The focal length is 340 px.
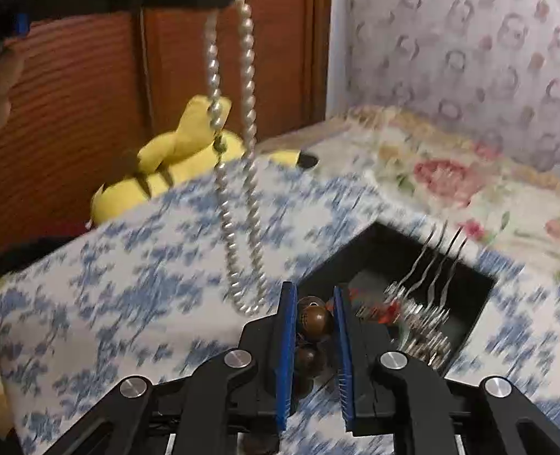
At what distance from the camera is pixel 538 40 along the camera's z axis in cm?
124.0

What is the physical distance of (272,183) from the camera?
1.593 ft

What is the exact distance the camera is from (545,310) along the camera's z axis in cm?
26.8

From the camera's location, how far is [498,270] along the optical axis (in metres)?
0.32

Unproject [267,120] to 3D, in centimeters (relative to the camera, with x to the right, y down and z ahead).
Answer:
(-5.1, -40.9, 126.7)

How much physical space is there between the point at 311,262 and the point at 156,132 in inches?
29.49

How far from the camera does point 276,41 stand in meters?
1.11

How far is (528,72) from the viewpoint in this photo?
1.38 metres

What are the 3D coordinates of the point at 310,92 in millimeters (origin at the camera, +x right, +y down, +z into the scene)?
(122, -578, 1371)

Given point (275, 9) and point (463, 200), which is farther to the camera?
point (275, 9)

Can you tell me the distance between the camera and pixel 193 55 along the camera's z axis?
88.9 cm

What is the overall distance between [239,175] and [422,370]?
0.46 metres

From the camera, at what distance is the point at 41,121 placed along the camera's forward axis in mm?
666

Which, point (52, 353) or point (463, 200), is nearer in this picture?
point (52, 353)

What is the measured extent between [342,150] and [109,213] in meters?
0.80

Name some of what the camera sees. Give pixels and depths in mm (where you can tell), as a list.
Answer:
- blue floral quilt (140,296): 321 mm
- pearl necklace (246,70)
- black jewelry box (366,249): 319 mm

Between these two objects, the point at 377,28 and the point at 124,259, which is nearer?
the point at 124,259

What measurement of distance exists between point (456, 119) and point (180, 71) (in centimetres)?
169.1
